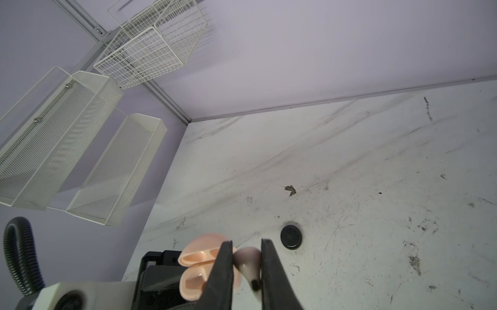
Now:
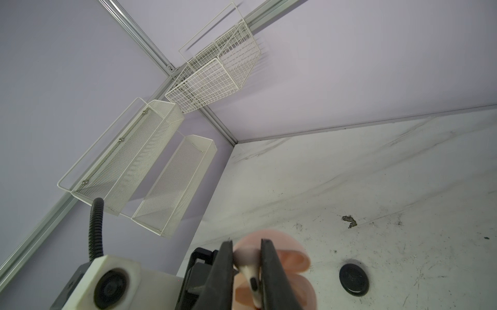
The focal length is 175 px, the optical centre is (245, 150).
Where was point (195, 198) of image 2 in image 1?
[145, 181]
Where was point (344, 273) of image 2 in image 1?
[284, 234]
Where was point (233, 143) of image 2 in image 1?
[186, 122]
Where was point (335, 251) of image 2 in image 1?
[278, 216]
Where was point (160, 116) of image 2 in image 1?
[90, 91]
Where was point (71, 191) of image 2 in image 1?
out of view
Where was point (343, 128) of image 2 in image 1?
[289, 108]
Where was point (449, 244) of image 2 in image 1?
[357, 200]
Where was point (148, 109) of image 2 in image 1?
[73, 82]
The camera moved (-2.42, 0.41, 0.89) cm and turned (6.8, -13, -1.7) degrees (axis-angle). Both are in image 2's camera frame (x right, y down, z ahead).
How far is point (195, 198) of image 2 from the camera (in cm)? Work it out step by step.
In image 1: (145, 181)
Lens distortion: small
Without the rotation = (145, 181) rotated by (-6.8, 13, 1.7) degrees = (189, 197)
Parallax in x = 189 - 195 = -6 px, too small to triangulate
Depth ≈ 74.0 cm
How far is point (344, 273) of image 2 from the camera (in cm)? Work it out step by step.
In image 1: (284, 234)
Lens distortion: small, but non-square pixels can throw off triangulation
Depth ≈ 34.3 cm
